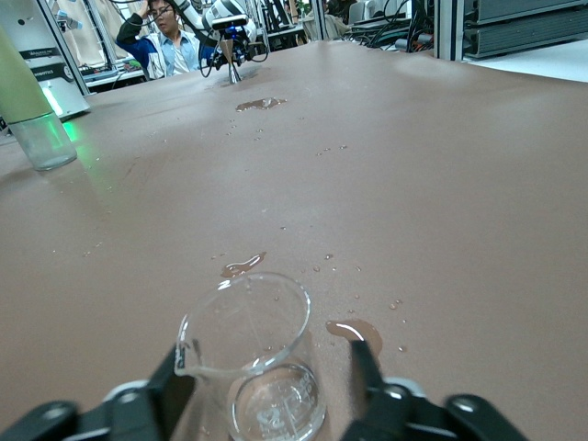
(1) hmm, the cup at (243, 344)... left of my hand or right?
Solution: Left.
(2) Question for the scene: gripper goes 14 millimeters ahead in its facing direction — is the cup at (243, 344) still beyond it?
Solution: Yes.
